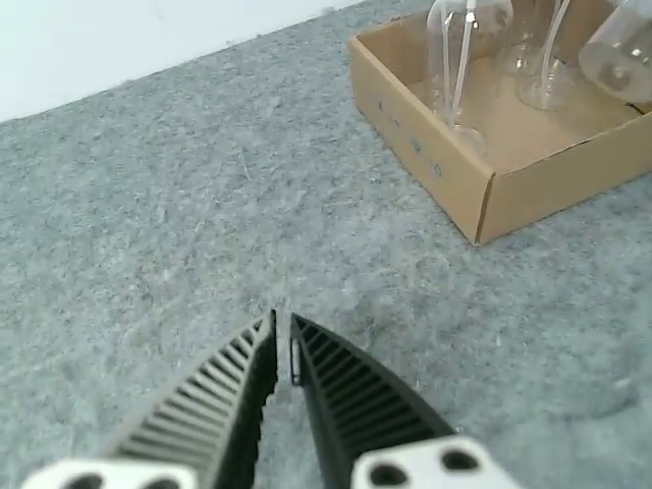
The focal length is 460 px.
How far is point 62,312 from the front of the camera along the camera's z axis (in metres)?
0.255

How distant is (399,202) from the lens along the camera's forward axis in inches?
10.35

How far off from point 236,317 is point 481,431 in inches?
4.82

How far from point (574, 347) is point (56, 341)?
0.251 metres

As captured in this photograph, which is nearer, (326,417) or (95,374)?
(326,417)

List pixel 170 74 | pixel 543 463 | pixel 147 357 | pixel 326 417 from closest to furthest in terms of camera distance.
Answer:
pixel 326 417, pixel 543 463, pixel 147 357, pixel 170 74

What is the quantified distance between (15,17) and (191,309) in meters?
0.302

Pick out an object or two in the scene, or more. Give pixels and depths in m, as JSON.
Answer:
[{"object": "box", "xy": [489, 195], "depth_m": 0.211}]

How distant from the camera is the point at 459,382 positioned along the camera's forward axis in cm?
19.3

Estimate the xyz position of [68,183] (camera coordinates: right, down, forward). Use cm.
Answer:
(-17.9, -4.5, 32.3)

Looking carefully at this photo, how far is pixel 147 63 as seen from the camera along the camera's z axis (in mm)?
428

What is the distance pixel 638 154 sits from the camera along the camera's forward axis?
23.3cm

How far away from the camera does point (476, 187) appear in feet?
0.712

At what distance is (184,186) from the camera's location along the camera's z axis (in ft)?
0.993

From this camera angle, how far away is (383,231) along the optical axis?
0.250 metres

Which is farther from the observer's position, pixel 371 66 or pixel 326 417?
pixel 371 66

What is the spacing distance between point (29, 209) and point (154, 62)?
19.3 cm

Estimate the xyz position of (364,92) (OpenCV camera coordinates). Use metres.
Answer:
(0.027, -0.104, 0.306)
